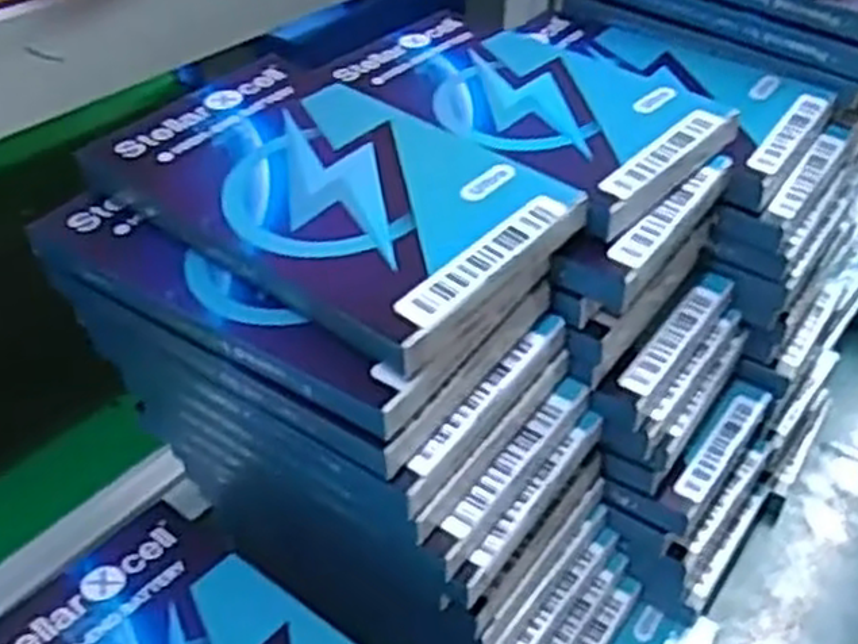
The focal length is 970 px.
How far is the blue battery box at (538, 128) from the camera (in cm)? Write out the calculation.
Edge pixels: (327, 68), (736, 134)
Physical size ≈ 14.3 cm
Apparent size = √((736 - 327)² + (134 - 68)²) = 414 px
Distance = focal length · physical size / apparent size = 970 · 14.3 / 414 = 33.5 cm
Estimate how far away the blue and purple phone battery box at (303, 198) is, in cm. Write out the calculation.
Edge pixels: (80, 154), (586, 217)
Physical size ≈ 15.1 cm
Apparent size = √((586 - 80)² + (217 - 154)²) = 510 px
Distance = focal length · physical size / apparent size = 970 · 15.1 / 510 = 28.7 cm
